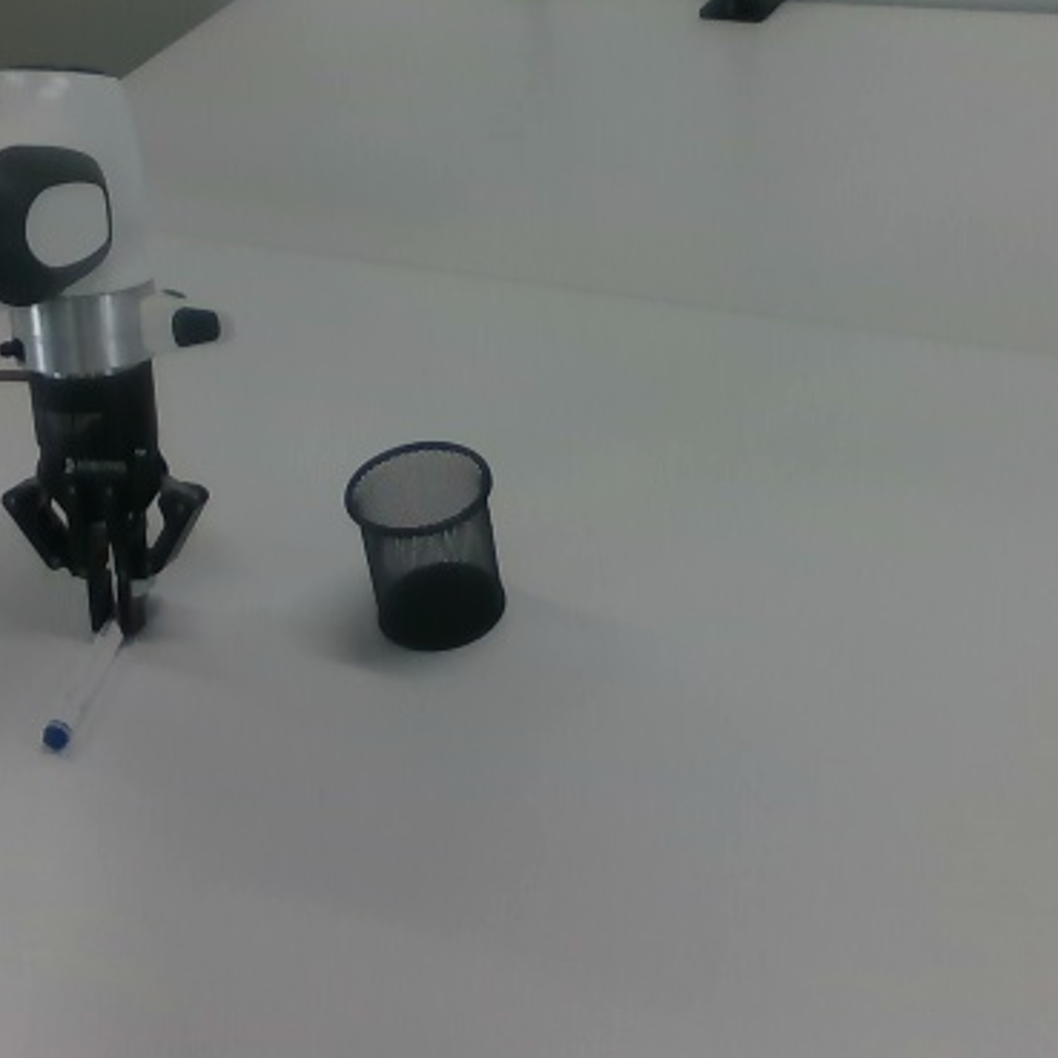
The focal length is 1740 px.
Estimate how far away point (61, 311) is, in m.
1.024
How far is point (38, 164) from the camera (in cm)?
94.8
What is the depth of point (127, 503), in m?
1.085
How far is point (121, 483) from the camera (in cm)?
108.2
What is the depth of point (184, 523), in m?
1.083
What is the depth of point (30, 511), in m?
1.104
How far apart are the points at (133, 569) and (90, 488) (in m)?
0.058
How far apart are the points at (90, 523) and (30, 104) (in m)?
0.272
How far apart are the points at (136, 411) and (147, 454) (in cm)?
3.0
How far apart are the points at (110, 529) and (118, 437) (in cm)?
6.6
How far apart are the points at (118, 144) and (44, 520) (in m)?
0.253
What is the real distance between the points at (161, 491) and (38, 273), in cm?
19.2
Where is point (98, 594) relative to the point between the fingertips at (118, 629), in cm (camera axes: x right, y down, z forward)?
-1.0, -2.4, -1.1
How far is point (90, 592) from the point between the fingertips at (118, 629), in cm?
3.4
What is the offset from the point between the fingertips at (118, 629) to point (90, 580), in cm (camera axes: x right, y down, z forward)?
-1.6, -3.3, -1.3
